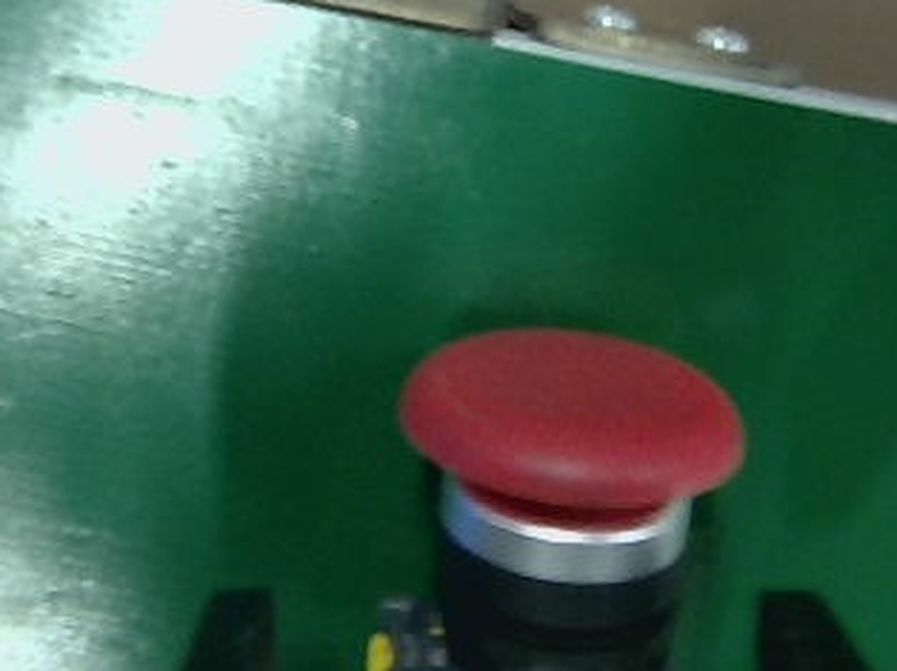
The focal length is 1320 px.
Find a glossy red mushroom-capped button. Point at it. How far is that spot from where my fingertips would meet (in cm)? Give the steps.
Where the fingertips would meet: at (533, 657), depth ≈ 16.0 cm
Glossy red mushroom-capped button: at (547, 418), depth ≈ 15.3 cm
Forward = object depth − fingertip depth = 15.3 − 16.0 = -0.7 cm
Right of the fingertips ≈ 0.1 cm
Down from the fingertips ≈ -3.0 cm
Straight-line distance = √(forward² + right² + down²) = √((-0.7)² + 0.1² + (-3.0)²) = 3.1 cm
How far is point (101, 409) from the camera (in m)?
0.17
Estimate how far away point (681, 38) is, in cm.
23.3
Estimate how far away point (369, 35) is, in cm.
16.4
